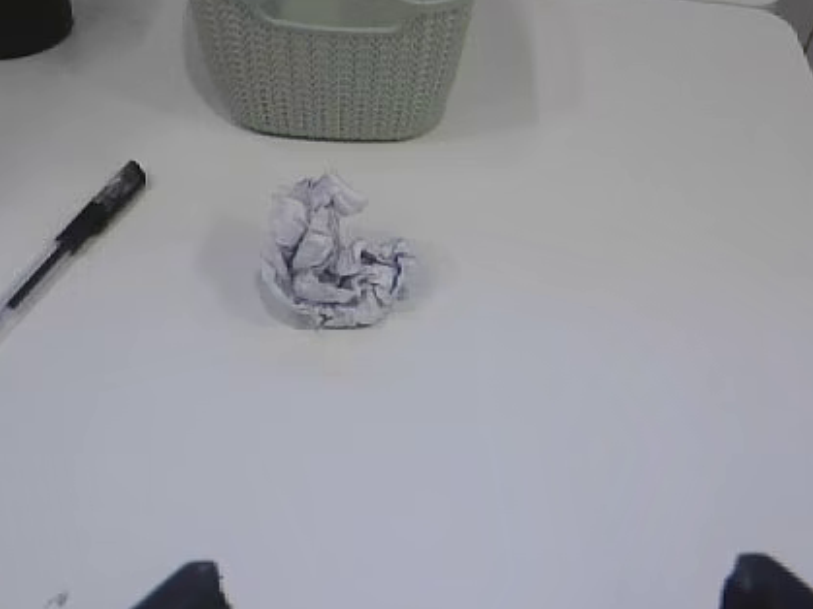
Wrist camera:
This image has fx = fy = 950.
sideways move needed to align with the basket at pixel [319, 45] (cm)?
To line the gripper up with the basket at pixel [319, 45], it needs to move 7 cm to the left.
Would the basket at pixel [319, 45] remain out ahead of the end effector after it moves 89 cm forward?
No
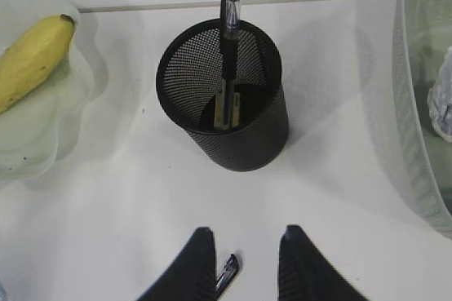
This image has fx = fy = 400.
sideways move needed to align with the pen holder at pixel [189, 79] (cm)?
To line the gripper up with the pen holder, it needs to move 4 cm to the left.
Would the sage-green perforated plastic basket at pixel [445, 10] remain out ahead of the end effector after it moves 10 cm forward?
Yes
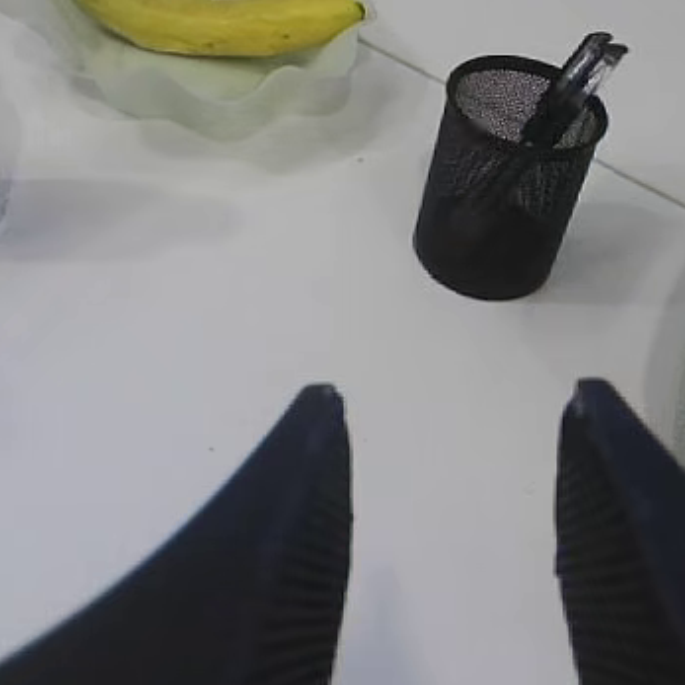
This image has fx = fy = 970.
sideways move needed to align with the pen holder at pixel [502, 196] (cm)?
To line the gripper up with the pen holder at pixel [502, 196], it needs to move 3 cm to the right.
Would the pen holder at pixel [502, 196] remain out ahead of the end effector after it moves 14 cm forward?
Yes
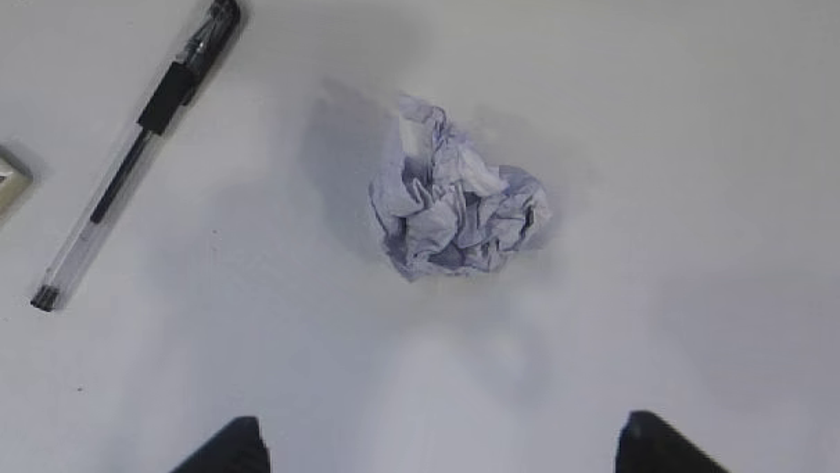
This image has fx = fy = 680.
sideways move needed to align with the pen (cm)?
To line the gripper up with the pen, it needs to move 9 cm to the left.
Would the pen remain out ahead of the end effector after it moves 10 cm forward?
Yes
